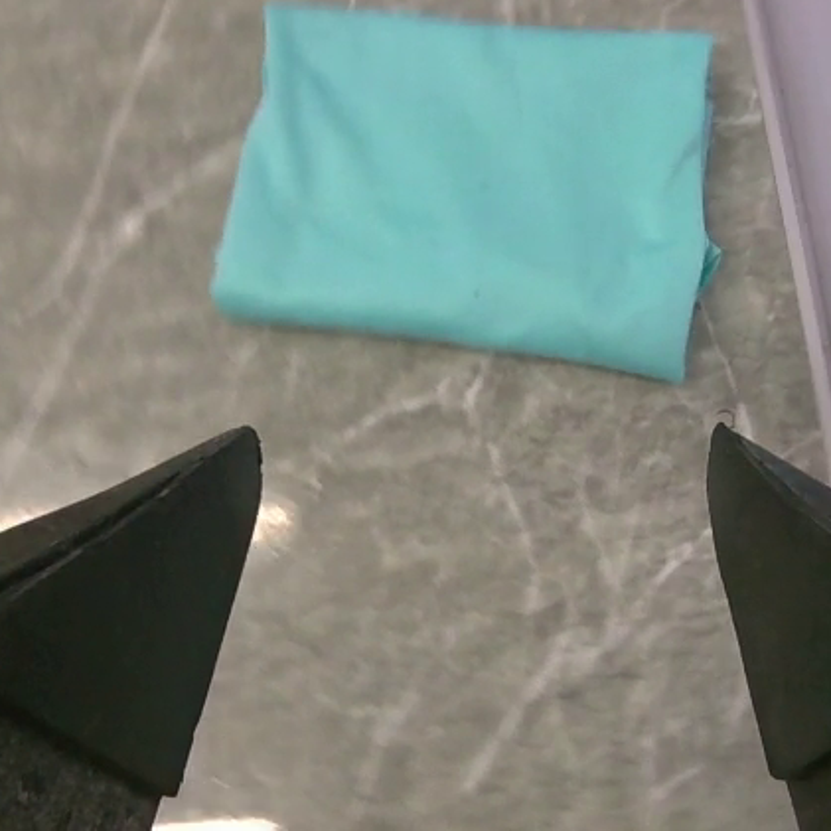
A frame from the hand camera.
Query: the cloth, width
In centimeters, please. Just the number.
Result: 24.4
